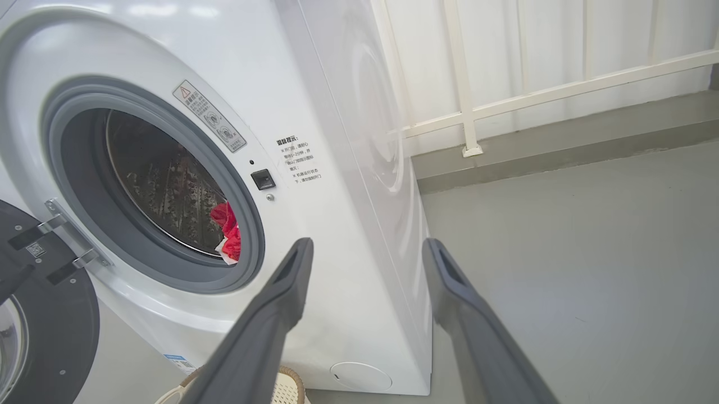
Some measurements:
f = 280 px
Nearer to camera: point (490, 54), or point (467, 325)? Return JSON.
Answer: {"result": "point (467, 325)"}
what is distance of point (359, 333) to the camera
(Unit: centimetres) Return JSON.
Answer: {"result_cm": 37.5}
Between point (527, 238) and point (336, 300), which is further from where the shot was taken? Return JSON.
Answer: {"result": "point (527, 238)"}
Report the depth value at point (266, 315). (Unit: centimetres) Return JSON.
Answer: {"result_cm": 6.9}
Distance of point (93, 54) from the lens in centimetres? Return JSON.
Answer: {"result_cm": 25.5}
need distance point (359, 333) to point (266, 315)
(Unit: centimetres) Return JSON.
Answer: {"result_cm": 34.2}
